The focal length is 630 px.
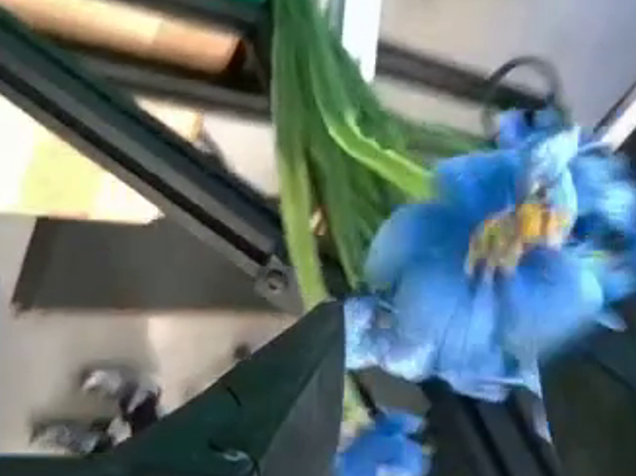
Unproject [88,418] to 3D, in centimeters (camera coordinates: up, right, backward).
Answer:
(-53.9, -68.0, -194.8)

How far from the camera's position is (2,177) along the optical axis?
40.0 centimetres

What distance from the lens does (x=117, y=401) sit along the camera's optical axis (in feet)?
6.35

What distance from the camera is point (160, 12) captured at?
1.119ft

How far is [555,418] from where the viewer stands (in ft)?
0.26

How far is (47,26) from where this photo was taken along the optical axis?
0.33 meters

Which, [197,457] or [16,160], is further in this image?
[16,160]

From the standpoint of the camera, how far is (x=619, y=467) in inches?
2.54

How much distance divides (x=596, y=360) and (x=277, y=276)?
0.19 meters

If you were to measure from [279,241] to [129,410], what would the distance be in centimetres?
183.6

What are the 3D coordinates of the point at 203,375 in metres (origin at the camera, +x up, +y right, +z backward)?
(-0.438, -0.361, -2.054)

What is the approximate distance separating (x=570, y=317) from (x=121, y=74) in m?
0.32

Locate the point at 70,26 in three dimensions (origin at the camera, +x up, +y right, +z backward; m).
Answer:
(0.112, -0.129, -0.336)

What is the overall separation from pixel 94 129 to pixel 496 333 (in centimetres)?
21.3

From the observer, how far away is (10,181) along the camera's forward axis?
0.40m

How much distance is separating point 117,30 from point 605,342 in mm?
329

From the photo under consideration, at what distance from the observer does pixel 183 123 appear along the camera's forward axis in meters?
0.40

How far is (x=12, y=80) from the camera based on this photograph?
268mm

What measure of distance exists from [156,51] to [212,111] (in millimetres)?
49
